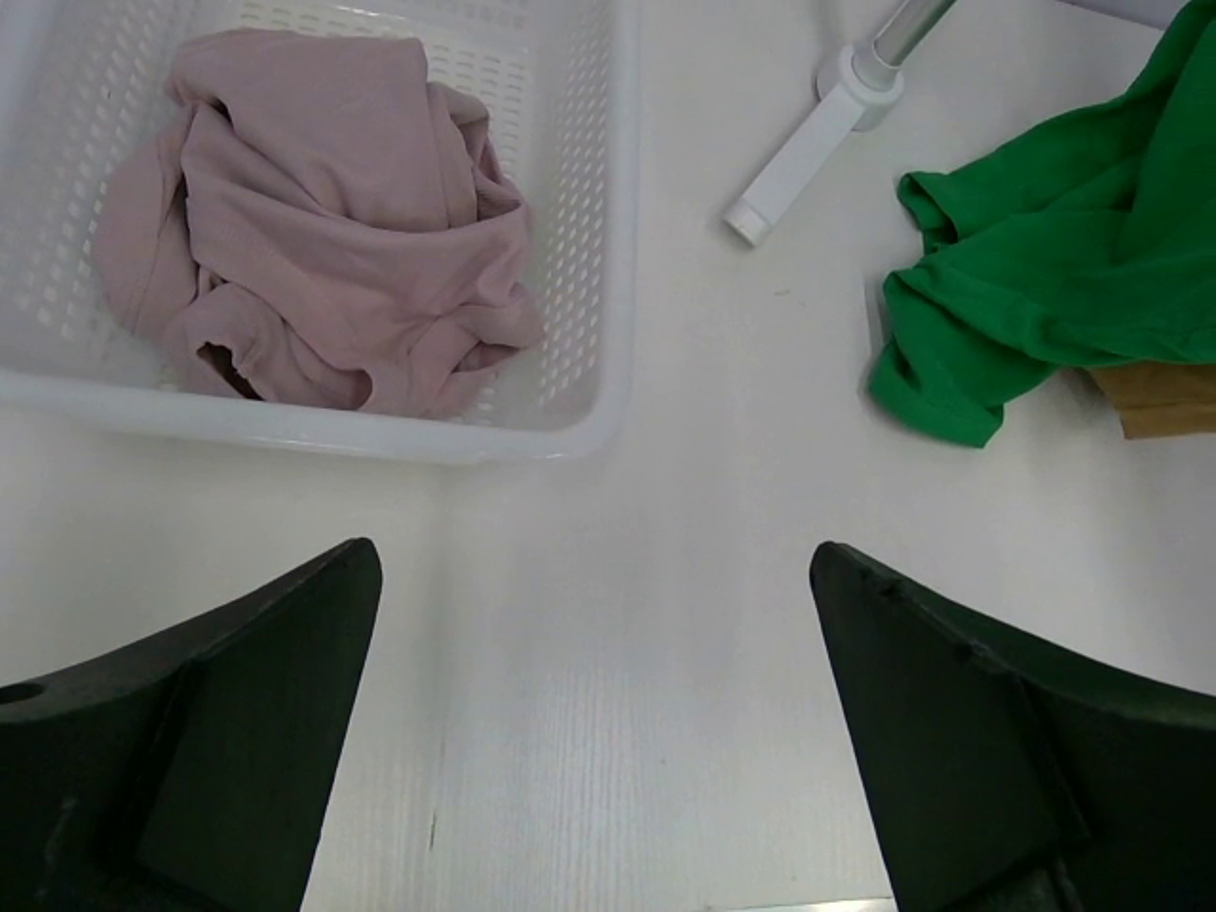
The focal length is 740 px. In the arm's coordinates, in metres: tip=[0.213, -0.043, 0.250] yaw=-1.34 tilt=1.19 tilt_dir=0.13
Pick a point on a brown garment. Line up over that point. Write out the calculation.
Brown garment: at (1163, 399)
Going straight down, the gripper lands at: (481, 644)
Offset right in the image ≈ 0.387 m
Offset up in the image ≈ 0.149 m
Image right, in the arm's axes = (cos(yaw), sin(yaw)) = (cos(-1.34), sin(-1.34)) = (0.229, -0.973)
Image up, in the arm's axes = (-sin(yaw), cos(yaw)) = (0.973, 0.229)
Move = offset right · image right + offset up · image up = 0.387 · (0.229, -0.973) + 0.149 · (0.973, 0.229) = (0.234, -0.342) m
New position = tip + move = (0.213, -0.043) + (0.234, -0.342) = (0.447, -0.385) m
Length of the move = √(0.234² + (-0.342)²) = 0.414 m
Lined up to begin with (within 0.02 m)? 0.414 ≥ 0.02, so no
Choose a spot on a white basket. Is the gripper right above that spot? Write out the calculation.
White basket: at (551, 65)
Going straight down, the gripper lands at: (481, 644)
Offset right in the image ≈ 0.017 m
Offset up in the image ≈ 0.355 m
Image right, in the arm's axes = (cos(yaw), sin(yaw)) = (cos(-1.34), sin(-1.34)) = (0.229, -0.973)
Image up, in the arm's axes = (-sin(yaw), cos(yaw)) = (0.973, 0.229)
Move = offset right · image right + offset up · image up = 0.017 · (0.229, -0.973) + 0.355 · (0.973, 0.229) = (0.349, 0.065) m
New position = tip + move = (0.213, -0.043) + (0.349, 0.065) = (0.562, 0.022) m
Length of the move = √(0.349² + 0.065²) = 0.355 m
Lined up (within 0.02 m)? 0.355 ≥ 0.02, so no
